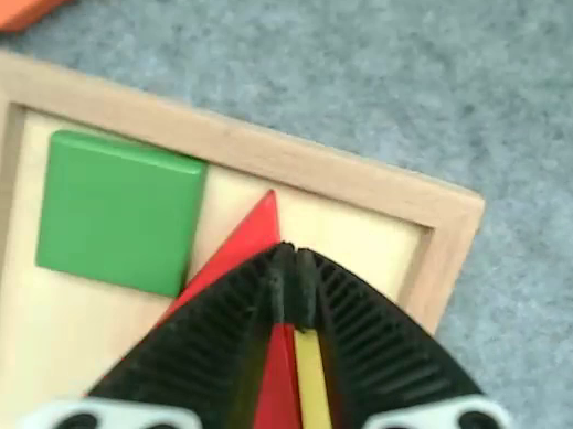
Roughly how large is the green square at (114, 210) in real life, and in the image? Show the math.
Actual size ~ 3.5 cm
Opposite edges: (44, 197), (195, 227)
Size in the image = sqrt((195 - 44)**2 + (227 - 197)**2) = 154 px
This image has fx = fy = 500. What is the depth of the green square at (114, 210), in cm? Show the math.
Distance from the camera = focal length * actual size / size in the image = 500 * 3.5 / 154 = 11.4 cm
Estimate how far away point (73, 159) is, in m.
0.114
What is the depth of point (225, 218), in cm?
12.6
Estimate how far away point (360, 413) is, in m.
0.078
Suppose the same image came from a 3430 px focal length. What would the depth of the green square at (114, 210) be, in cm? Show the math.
Distance from the camera = focal length * actual size / size in the image = 3430 * 3.5 / 154 = 78.0 cm
